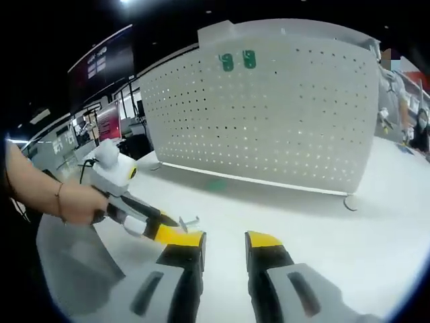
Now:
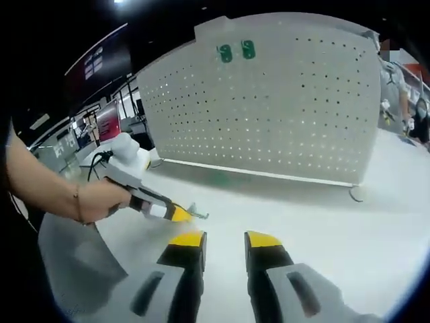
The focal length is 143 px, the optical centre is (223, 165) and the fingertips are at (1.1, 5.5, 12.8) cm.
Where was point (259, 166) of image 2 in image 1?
[255, 174]
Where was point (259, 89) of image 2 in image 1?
[258, 98]
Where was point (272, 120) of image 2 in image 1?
[270, 129]
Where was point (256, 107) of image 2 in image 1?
[255, 116]
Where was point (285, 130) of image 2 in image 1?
[282, 139]
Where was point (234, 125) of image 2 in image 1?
[233, 133]
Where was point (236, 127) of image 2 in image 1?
[235, 135]
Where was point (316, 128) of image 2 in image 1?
[312, 138]
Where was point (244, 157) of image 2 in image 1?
[242, 165]
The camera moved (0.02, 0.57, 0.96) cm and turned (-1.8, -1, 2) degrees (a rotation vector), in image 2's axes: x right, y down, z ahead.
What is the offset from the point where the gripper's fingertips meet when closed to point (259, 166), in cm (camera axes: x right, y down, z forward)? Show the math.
Match in image 1: (255, 174)
Lens distortion: small
With the camera's turn undone = (255, 174) rotated by (1.8, 1, -2) degrees = (258, 168)
Parallax in y = 168 - 166 = 2 px, too small to triangulate
Estimated depth: about 37.0 cm
Right of the camera = (x - centre x) * depth / focal length = (259 - 223) * 37.0 / 143 = 9.3 cm
Down from the camera = (y - centre y) * depth / focal length = (166 - 165) * 37.0 / 143 = 0.3 cm
From the fingertips = (right, down, depth) - fingertips = (9.3, 0.3, 37.0) - (1.1, 5.5, 12.8) = (8.2, -5.2, 24.2) cm
Between the fingers? no
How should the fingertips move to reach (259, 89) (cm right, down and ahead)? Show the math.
Match in image 1: (258, 98)
Lens distortion: too large to triangulate
Estimated depth: about 26.4 cm
Right of the camera: about 7.4 cm
Down from the camera: about -16.1 cm
From the fingertips = (right, down, depth) - fingertips = (7.4, -16.1, 26.4) - (1.1, 5.5, 12.8) = (6.3, -21.6, 13.6) cm
Between the fingers? no
